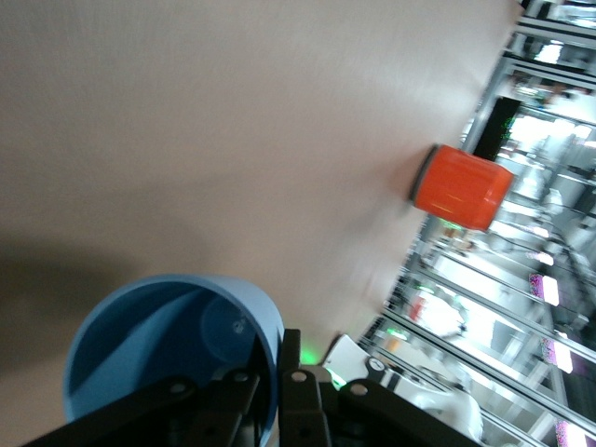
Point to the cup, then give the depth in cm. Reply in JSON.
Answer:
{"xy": [141, 344], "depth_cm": 17.4}

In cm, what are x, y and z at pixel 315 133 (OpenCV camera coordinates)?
(1.5, -9.6, 37.0)

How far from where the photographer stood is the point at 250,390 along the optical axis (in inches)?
4.36

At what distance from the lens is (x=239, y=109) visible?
25.8 centimetres

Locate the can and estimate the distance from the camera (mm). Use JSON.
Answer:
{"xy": [462, 187], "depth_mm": 863}

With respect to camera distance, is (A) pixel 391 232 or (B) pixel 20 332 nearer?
(B) pixel 20 332

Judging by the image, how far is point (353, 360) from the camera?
2.941ft

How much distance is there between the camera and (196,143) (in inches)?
9.34

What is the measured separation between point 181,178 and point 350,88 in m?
0.237

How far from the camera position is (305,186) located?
0.405 metres

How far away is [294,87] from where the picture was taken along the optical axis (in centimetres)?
30.3

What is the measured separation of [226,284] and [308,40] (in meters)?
0.229

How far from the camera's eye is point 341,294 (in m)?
0.789

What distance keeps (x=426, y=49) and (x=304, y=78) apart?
35.0 centimetres

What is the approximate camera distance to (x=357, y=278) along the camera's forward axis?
85.0cm

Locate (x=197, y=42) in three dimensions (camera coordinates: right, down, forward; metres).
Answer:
(-0.059, -0.105, 0.204)

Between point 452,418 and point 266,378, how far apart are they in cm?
85.6

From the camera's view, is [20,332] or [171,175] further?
[171,175]
